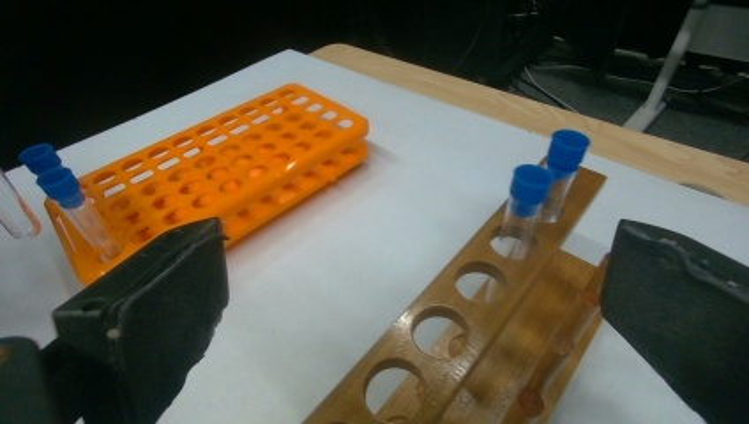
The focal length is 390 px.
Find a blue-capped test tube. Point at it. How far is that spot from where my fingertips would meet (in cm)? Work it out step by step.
Where the fingertips would meet: pixel (404, 234), depth ~ 11.2 cm
Blue-capped test tube: pixel (532, 177), depth ~ 16.1 cm
Forward = object depth - fingertip depth = 16.1 - 11.2 = 4.9 cm
Right of the fingertips ~ 5.8 cm
Down from the fingertips ~ -2.1 cm
Distance = sqrt(forward**2 + right**2 + down**2) = sqrt(4.9**2 + 5.8**2 + (-2.1)**2) = 7.9 cm
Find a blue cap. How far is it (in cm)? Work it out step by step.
Pixel: (59, 182)
Edge pixels: (52, 198), (73, 177)
Size in pixels = sqrt((73 - 52)**2 + (198 - 177)**2) = 30 px
Physical size ~ 1.6 cm
Depth = focal length * physical size / size in pixels = 390 * 1.6 / 30 = 20.8 cm
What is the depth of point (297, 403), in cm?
22.0
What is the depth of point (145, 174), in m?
0.34
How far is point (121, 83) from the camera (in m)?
0.86
